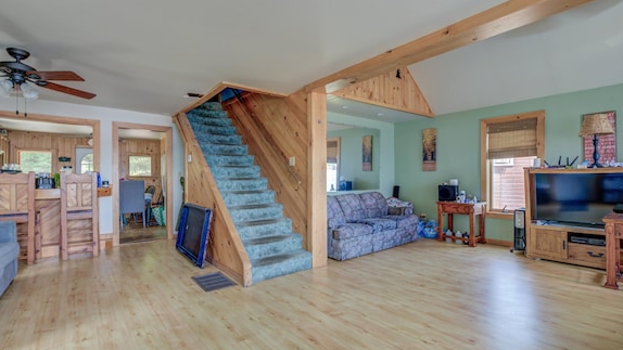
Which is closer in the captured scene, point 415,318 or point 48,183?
point 415,318

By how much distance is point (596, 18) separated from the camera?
12.4 ft

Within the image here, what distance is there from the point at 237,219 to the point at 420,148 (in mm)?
4424

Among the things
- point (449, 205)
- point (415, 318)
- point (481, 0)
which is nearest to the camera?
point (481, 0)

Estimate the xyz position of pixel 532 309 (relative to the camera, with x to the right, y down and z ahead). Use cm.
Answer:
(206, 126, 292)

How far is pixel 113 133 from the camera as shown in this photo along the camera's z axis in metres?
5.34

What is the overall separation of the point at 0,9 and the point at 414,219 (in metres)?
6.05

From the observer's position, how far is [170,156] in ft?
19.6

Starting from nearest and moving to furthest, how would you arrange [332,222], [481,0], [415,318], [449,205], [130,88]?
1. [481,0]
2. [415,318]
3. [130,88]
4. [332,222]
5. [449,205]

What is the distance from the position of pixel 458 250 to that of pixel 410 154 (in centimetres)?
248

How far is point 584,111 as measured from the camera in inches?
186

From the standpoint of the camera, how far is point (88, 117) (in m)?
5.12

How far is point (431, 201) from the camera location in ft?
21.6

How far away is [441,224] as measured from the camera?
19.6 ft

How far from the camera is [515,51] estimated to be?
4576 mm

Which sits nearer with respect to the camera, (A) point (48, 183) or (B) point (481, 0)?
(B) point (481, 0)

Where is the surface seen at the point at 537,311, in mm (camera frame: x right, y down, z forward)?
(2079, 1260, 2867)

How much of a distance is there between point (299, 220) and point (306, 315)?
177 centimetres

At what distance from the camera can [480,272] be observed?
4015 millimetres

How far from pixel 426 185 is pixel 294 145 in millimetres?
3582

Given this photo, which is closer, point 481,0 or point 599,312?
point 481,0

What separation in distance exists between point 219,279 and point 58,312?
60.9 inches

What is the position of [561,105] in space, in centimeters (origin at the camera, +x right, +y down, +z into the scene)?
(391, -109, 493)
